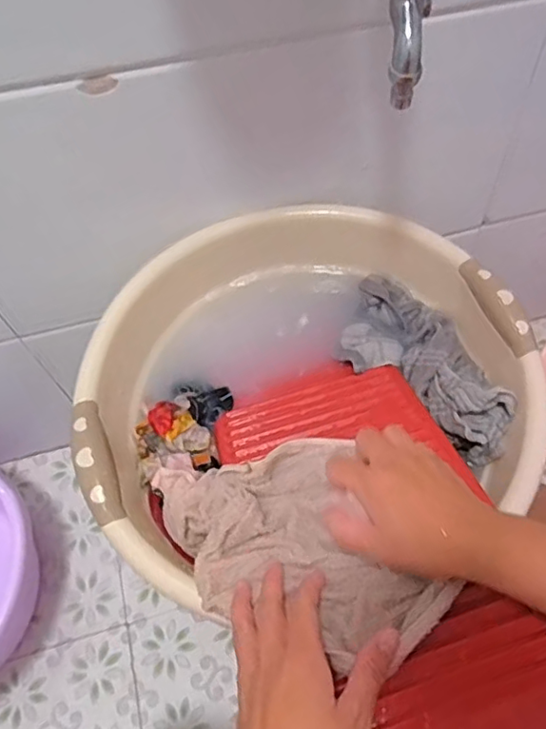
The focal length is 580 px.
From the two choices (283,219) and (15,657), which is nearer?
(283,219)

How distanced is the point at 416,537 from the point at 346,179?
1.304ft

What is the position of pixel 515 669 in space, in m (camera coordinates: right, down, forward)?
(0.143, 0.180, 0.328)

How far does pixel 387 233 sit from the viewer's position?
62.1 centimetres

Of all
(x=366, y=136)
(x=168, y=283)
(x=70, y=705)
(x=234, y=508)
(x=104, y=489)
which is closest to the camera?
(x=234, y=508)

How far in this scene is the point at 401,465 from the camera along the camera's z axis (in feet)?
1.262

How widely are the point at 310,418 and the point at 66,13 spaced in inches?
15.12

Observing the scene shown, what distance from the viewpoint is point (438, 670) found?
0.340 meters

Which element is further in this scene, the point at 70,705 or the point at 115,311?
the point at 70,705

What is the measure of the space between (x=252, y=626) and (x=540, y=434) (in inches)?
11.38

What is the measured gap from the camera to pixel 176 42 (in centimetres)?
47.3

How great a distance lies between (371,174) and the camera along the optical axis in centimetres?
62.3

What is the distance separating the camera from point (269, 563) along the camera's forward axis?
42.1 centimetres

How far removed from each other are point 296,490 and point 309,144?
13.33 inches

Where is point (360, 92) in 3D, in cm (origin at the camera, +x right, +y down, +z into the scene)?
(8.2, -25.1, 53.8)

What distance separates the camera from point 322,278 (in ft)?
2.189

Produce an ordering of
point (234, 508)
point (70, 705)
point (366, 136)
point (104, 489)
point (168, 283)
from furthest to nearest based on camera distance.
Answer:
point (70, 705) → point (168, 283) → point (366, 136) → point (104, 489) → point (234, 508)

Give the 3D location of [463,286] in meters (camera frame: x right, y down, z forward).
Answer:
(0.198, -0.080, 0.587)

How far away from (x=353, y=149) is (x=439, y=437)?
0.986 feet

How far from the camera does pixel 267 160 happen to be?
59.1cm

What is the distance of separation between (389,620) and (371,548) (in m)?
0.048

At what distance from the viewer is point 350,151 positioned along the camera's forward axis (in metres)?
0.586

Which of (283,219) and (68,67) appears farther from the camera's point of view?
(283,219)
